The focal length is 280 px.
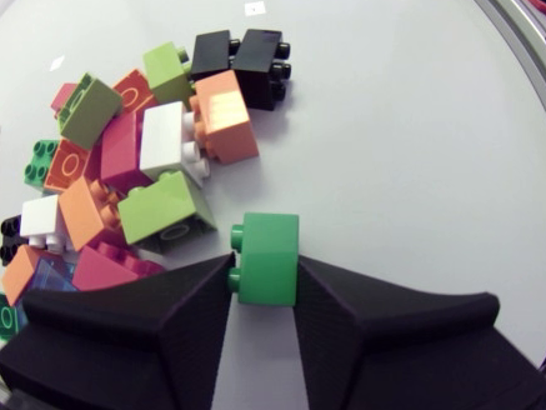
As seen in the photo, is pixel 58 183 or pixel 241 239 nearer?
pixel 241 239

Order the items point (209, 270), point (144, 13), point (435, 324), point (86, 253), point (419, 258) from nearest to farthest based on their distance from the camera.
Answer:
1. point (435, 324)
2. point (209, 270)
3. point (86, 253)
4. point (419, 258)
5. point (144, 13)

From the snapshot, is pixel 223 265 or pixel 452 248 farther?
pixel 452 248

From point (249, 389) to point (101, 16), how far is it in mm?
333

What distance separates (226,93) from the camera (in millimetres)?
116

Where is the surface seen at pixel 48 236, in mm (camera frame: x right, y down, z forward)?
(-108, 18, 105)

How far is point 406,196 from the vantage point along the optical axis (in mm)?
128

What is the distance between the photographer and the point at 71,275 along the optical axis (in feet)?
0.345

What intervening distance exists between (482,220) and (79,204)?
19.9cm

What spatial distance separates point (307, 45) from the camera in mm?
161

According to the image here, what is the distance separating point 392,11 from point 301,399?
0.257 meters

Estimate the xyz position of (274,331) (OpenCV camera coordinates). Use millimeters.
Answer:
(1, 56, 116)

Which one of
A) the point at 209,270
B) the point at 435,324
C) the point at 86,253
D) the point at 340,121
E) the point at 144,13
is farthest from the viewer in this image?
the point at 144,13

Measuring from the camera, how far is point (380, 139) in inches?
5.43

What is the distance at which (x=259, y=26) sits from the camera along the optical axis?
17.0 centimetres

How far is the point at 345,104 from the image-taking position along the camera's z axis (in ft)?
0.478

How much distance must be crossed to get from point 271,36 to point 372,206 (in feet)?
0.321

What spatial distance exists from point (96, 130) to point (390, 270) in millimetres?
152

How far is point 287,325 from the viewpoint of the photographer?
116 millimetres

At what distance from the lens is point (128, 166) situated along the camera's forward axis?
0.357ft

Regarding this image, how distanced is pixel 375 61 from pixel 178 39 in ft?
0.459

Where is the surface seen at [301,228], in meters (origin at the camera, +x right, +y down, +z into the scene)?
(0.013, 0.011, 0.128)

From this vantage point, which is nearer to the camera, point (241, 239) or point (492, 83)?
point (241, 239)
